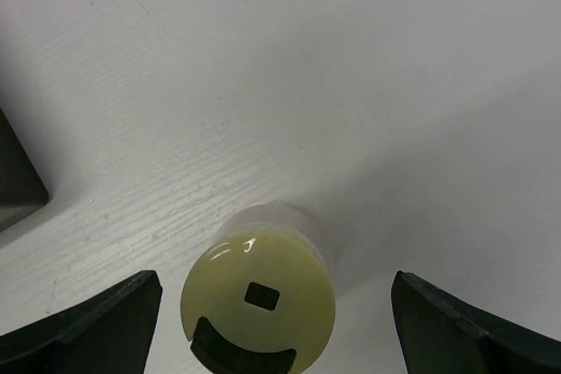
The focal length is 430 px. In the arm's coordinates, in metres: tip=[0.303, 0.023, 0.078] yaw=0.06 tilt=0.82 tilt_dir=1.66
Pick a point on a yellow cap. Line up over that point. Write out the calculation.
Yellow cap: pixel (259, 305)
Where the gripper would land: (273, 281)
Offset right in the picture ≈ -0.002 m
Offset up in the picture ≈ -0.003 m
Picture right, in the arm's axes = (cos(yaw), sin(yaw)) = (cos(0.06), sin(0.06)) = (0.998, 0.060)
Picture up, in the arm's axes = (-sin(yaw), cos(yaw)) = (-0.060, 0.998)
Move = offset right * picture right + offset up * picture up = -0.002 * (0.998, 0.060) + (-0.003) * (-0.060, 0.998) = (-0.002, -0.003) m
New position = tip + move = (0.303, 0.023) + (-0.002, -0.003) = (0.301, 0.020) m
Distance to move = sqrt((-0.002)^2 + (-0.003)^2) = 0.004 m
Lined up to begin with (within 0.02 m)? 0.004 < 0.02, so yes
